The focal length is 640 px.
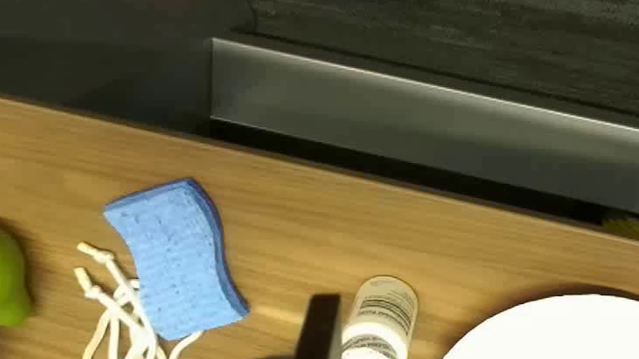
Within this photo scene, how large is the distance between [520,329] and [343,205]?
0.154 metres

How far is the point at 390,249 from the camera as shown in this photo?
44.7 cm

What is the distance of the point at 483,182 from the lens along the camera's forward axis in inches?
52.05

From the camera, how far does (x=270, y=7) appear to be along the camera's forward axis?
5.067 feet

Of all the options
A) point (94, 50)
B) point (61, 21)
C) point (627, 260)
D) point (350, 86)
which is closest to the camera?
point (627, 260)

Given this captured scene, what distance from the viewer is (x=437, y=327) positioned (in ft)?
1.516

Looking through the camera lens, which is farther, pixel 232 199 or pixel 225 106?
pixel 225 106

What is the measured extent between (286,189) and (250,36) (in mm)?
1032

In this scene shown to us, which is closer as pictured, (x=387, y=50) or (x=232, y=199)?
(x=232, y=199)

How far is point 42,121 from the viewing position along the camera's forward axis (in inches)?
19.04

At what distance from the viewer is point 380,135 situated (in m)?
1.355

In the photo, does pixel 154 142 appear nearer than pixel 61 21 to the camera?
Yes

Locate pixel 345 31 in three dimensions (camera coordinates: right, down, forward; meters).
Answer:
(0.064, -0.339, 1.511)

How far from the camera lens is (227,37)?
1406mm

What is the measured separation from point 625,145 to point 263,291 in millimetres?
969

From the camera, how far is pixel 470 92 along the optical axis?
1.262 m

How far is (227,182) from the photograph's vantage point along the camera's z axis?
0.462 metres

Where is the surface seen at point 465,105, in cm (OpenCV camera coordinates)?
(29.4, -14.8, 127.3)

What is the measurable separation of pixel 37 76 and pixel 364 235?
65.1 centimetres

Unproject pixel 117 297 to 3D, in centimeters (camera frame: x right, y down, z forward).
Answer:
(-15.9, 9.4, 52.3)

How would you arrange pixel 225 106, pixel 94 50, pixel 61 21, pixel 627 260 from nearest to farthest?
pixel 627 260 → pixel 61 21 → pixel 94 50 → pixel 225 106

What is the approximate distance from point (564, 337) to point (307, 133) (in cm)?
101.6

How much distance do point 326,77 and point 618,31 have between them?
633 mm
